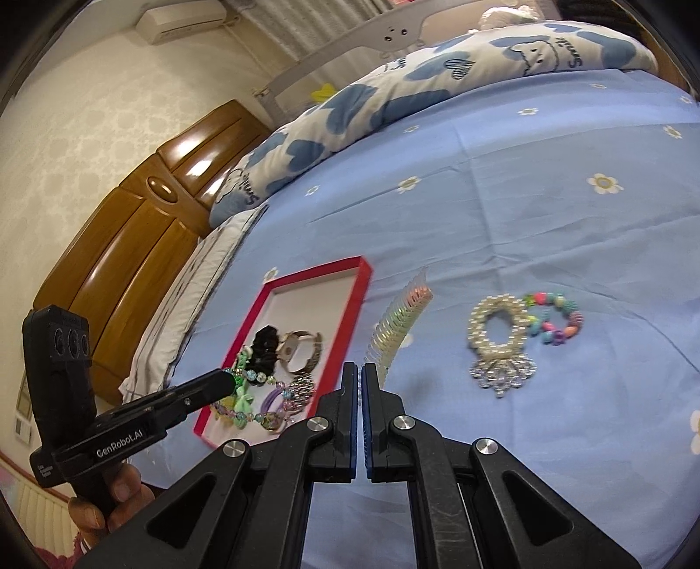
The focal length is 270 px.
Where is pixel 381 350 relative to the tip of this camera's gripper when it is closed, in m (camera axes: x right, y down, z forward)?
(0.014, -0.007, 0.033)

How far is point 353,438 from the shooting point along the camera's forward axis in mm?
79

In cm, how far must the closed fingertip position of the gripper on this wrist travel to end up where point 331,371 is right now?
14.3

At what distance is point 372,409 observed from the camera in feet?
0.294

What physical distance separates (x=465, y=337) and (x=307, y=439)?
0.190m

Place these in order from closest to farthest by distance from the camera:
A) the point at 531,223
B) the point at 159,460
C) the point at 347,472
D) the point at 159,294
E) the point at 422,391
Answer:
the point at 347,472, the point at 422,391, the point at 531,223, the point at 159,460, the point at 159,294

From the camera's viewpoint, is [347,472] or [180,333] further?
[180,333]

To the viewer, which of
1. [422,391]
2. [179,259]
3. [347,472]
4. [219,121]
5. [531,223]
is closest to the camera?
[347,472]

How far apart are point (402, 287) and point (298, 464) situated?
0.862ft

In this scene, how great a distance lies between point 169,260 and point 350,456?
3.885 feet

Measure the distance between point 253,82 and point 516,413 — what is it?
2.299 metres

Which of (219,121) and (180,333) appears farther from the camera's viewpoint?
(219,121)

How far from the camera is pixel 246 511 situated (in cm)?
5.3

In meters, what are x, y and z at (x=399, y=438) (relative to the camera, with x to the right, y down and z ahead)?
(0.013, 0.042, 0.074)

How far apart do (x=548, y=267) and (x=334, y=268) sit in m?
0.279

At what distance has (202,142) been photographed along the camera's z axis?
110.9 centimetres

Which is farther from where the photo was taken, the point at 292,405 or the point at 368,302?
the point at 368,302

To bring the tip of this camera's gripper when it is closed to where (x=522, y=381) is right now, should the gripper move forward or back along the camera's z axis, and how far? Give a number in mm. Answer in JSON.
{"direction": "forward", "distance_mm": 41}

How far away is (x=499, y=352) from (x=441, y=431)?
7.7cm

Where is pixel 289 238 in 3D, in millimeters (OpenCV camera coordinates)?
(-149, -141, 583)

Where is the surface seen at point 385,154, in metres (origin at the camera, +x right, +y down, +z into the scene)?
(0.072, -0.358, 0.589)

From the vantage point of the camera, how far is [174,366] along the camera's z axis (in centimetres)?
55.4

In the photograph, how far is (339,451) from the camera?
0.072m

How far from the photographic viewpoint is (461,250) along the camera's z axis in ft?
0.944

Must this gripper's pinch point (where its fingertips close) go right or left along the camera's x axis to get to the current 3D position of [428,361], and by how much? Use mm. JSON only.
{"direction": "right", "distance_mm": 63}

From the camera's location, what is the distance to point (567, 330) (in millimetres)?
165

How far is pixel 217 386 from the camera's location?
16.3cm
